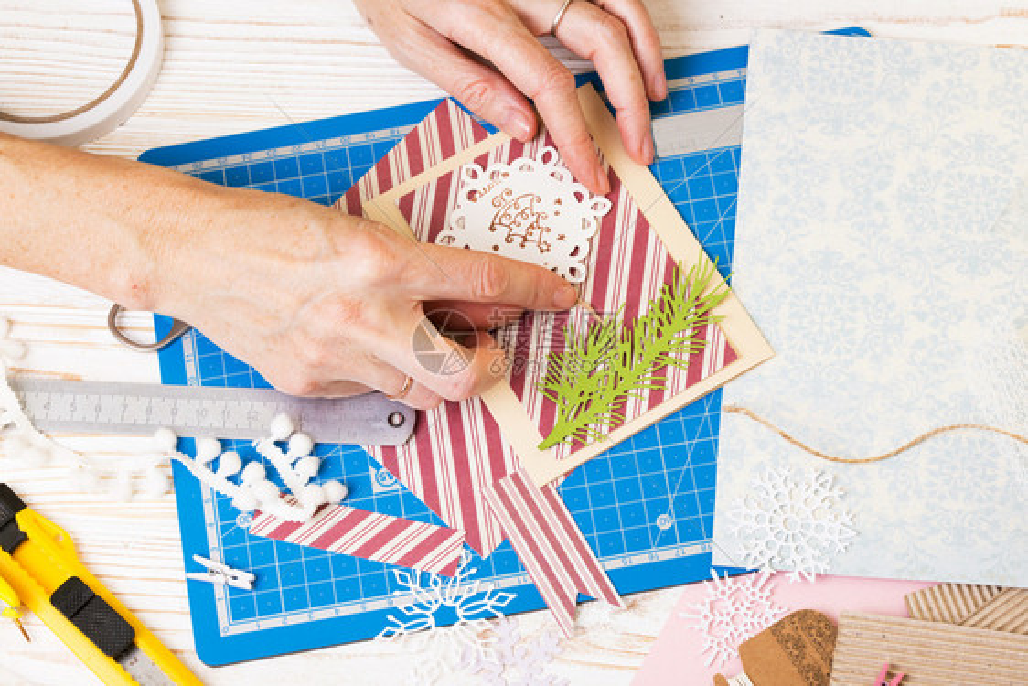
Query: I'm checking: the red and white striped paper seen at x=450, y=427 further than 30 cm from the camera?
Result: Yes.
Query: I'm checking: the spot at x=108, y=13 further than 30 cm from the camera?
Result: Yes.
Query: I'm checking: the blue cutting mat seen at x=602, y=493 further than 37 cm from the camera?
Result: Yes.
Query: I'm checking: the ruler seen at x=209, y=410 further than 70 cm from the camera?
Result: No.
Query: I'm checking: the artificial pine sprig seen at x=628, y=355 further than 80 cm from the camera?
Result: No.
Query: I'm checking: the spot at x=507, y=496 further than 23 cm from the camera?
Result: Yes.
